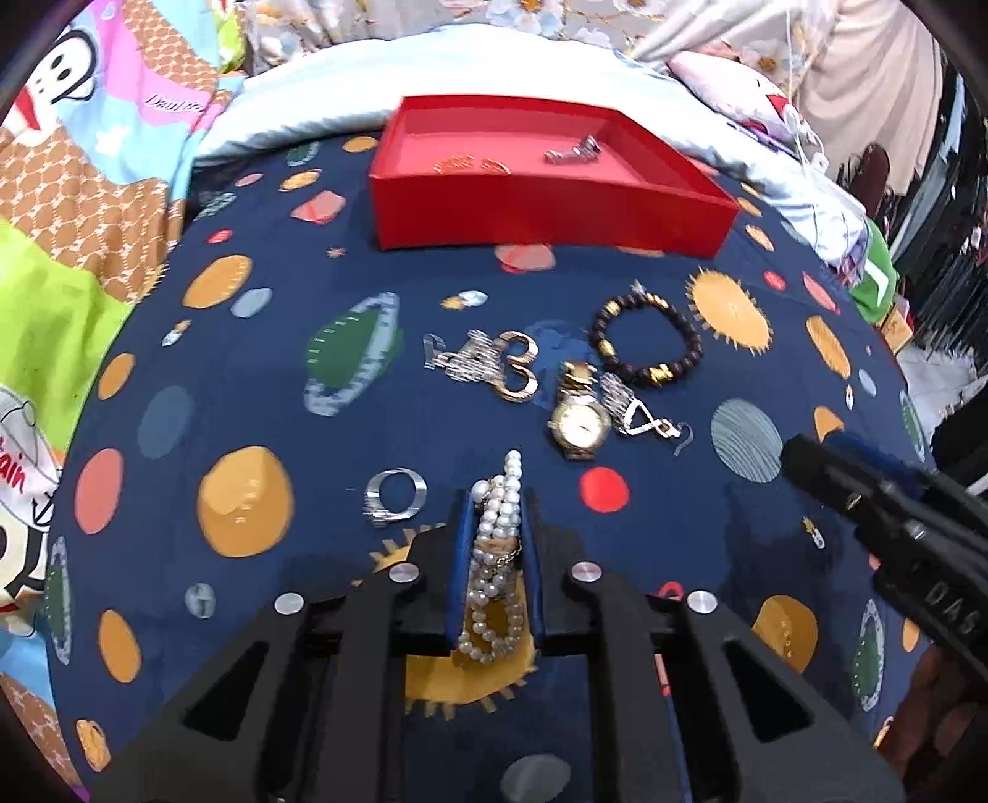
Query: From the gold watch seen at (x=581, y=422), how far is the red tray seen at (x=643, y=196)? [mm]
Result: Around 148 millimetres
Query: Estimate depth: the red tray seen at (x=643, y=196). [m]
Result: Around 0.191 metres
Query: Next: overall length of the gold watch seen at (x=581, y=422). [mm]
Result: Around 39 millimetres
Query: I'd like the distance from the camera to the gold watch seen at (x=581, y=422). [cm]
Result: Around 14.5 centimetres
